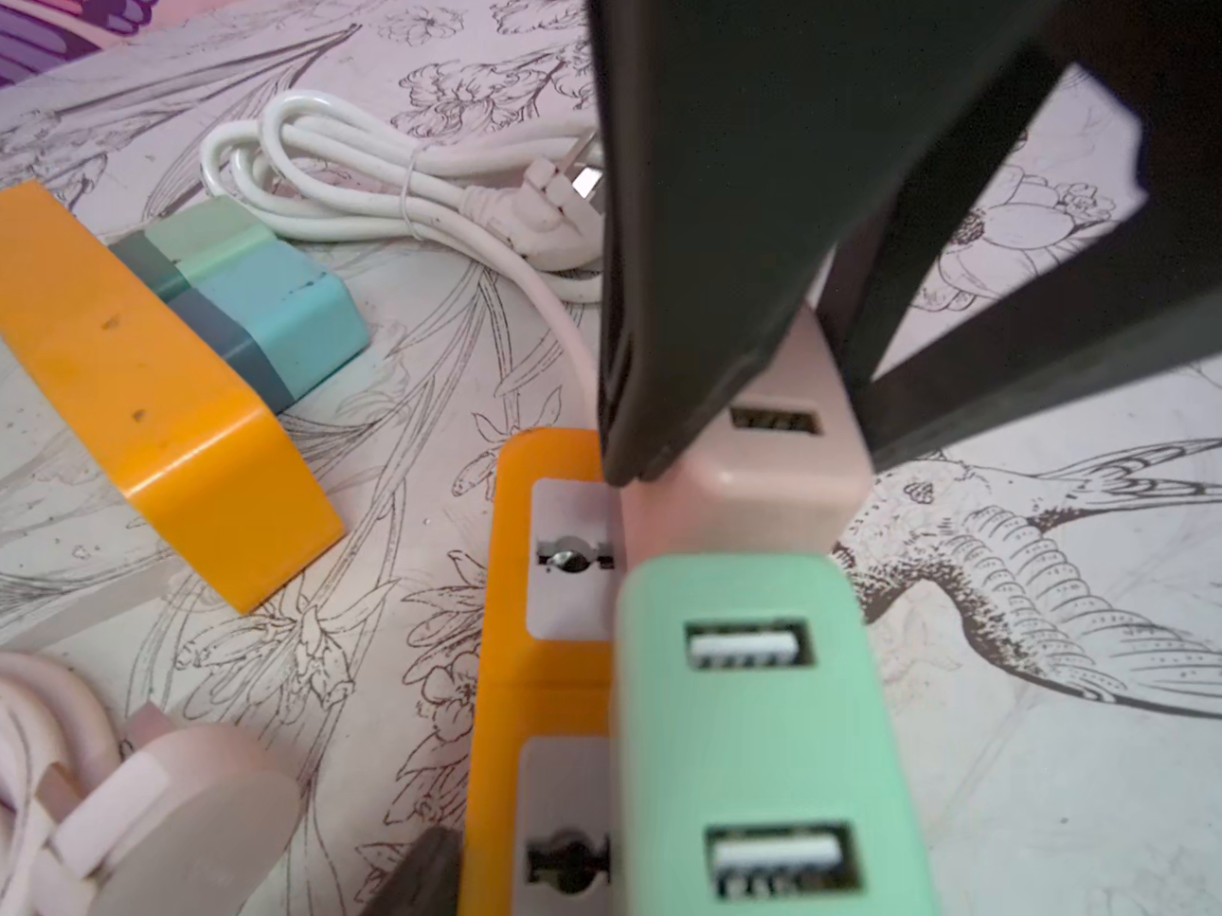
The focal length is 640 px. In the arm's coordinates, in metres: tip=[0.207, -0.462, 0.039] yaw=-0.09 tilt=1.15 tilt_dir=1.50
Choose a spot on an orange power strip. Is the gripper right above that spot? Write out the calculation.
Orange power strip: at (487, 738)
Spot straight below the gripper: (647, 904)
Gap right in the image ≈ -0.021 m
Gap up in the image ≈ 0.011 m
Image right, in the arm's axes = (cos(yaw), sin(yaw)) = (cos(-0.09), sin(-0.09)) = (0.996, -0.090)
Image up, in the arm's axes = (-sin(yaw), cos(yaw)) = (0.090, 0.996)
Move = gap right × image right + gap up × image up = -0.021 × (0.996, -0.090) + 0.011 × (0.090, 0.996) = (-0.020, 0.013) m
New position = tip + move = (0.207, -0.462) + (-0.020, 0.013) = (0.187, -0.449) m
Distance to move = √((-0.020)² + 0.013²) = 0.024 m
Lined up (within 0.02 m)? 0.024 ≥ 0.02, so no
